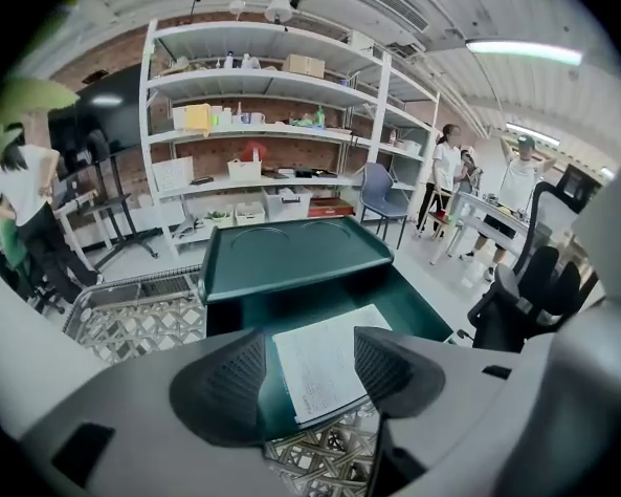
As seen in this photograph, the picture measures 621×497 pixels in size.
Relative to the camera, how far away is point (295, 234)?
0.242m

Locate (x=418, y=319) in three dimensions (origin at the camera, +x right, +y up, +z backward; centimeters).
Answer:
(13.3, -8.7, -16.1)

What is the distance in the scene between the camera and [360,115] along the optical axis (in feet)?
5.448

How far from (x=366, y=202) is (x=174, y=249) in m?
1.861

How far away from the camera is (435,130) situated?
1.457 metres

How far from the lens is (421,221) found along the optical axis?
1.892m

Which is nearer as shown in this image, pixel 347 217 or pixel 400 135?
pixel 347 217

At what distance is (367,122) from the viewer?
1.735 m

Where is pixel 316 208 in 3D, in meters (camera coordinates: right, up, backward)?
(0.065, 0.431, -1.654)

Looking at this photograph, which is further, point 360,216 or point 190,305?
point 360,216

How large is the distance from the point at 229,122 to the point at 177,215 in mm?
1218

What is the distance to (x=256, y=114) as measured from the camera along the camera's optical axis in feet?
3.125

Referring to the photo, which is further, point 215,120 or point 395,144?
point 395,144

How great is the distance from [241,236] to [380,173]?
1.714 meters

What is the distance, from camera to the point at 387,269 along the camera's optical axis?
0.213 metres

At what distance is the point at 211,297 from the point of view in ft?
0.426

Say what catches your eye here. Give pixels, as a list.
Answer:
- bandage box (325,365)

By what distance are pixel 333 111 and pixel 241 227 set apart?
2.127 m
